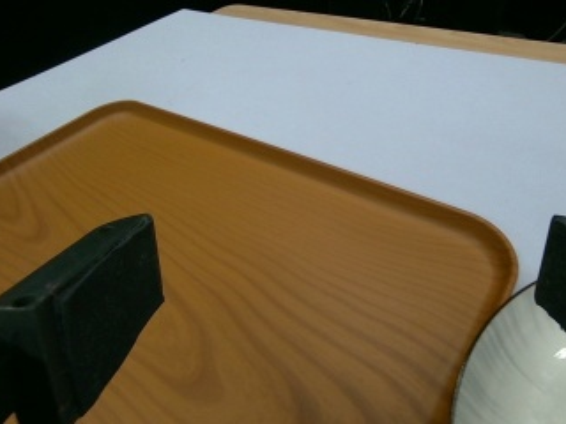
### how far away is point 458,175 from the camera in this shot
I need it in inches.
Roughly 9.8 inches.

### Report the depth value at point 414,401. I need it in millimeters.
Roughly 154 millimeters.

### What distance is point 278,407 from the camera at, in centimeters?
Roughly 16.4 centimeters.

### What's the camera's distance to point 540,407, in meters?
Roughly 0.142 meters.

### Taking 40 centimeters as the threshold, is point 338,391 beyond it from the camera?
Nope.

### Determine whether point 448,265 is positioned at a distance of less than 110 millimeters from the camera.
Nope.

